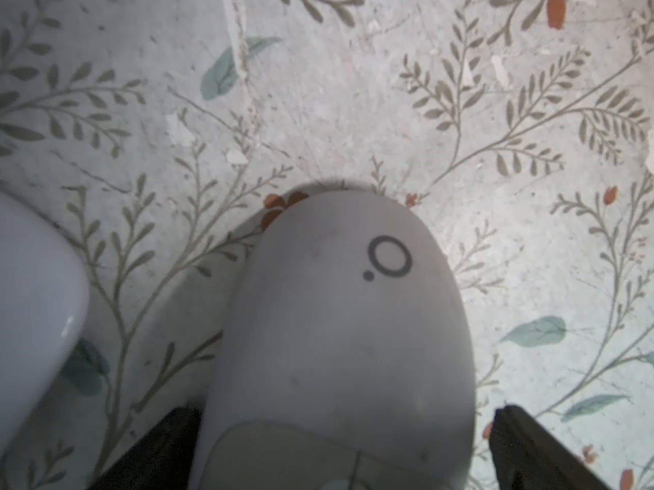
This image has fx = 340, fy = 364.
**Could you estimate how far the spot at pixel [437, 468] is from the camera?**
7.0 cm

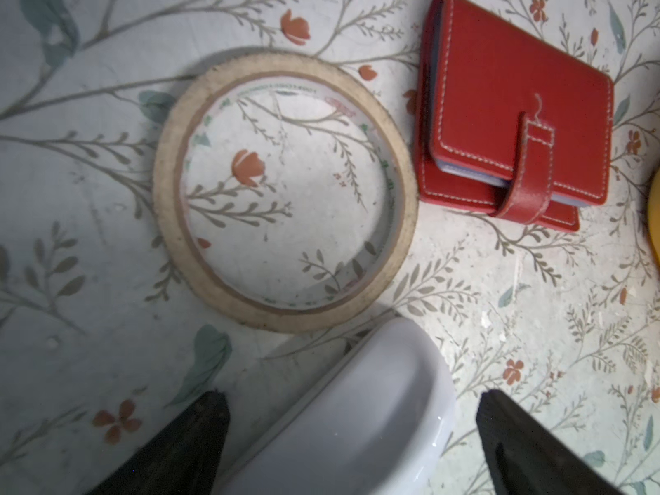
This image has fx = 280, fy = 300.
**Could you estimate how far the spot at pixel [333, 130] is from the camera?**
11.0 cm

